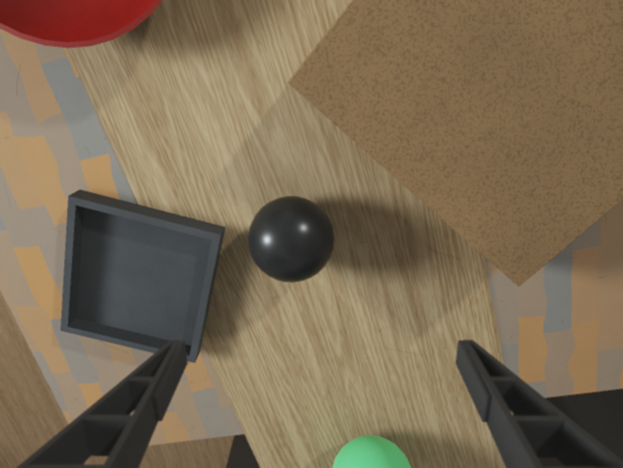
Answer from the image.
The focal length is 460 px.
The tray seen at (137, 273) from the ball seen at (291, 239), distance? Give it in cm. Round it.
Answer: 14
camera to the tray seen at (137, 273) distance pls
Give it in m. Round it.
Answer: 0.34
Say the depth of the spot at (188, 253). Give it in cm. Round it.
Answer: 34
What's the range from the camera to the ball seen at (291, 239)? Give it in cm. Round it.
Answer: 27
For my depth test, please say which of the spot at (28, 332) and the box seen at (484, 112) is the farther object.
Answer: spot at (28, 332)
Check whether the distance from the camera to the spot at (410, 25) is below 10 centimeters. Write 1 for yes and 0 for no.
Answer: 0
